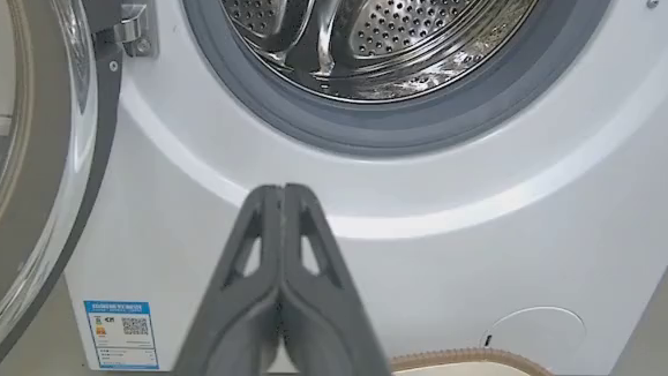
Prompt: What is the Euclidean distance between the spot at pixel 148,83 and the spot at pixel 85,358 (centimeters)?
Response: 34.6

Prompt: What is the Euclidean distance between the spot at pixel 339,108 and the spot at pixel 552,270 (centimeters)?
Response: 26.7

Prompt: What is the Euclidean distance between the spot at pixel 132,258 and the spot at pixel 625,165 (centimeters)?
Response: 45.9

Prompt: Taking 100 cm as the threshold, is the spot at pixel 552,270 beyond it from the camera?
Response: nope

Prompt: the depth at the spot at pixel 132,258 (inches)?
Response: 21.0

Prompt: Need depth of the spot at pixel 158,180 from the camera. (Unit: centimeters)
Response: 48.4

